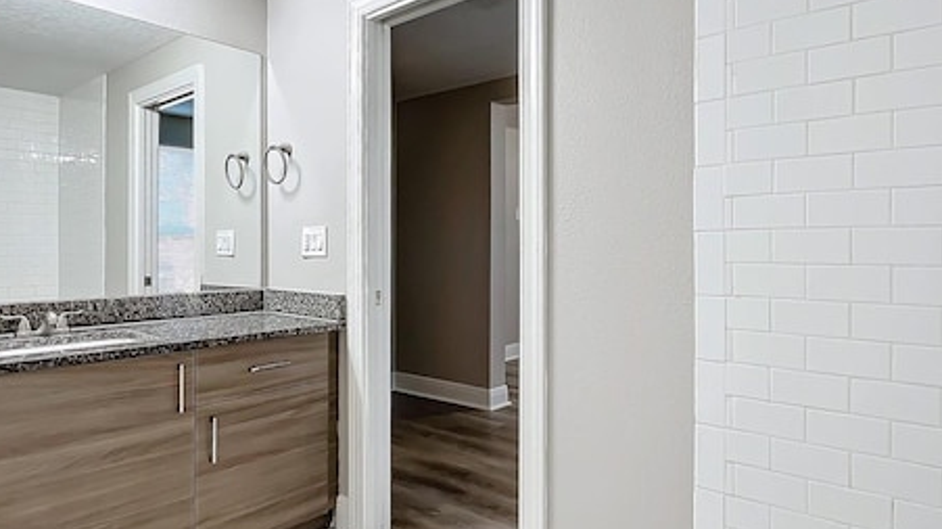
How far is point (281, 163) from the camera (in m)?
2.664
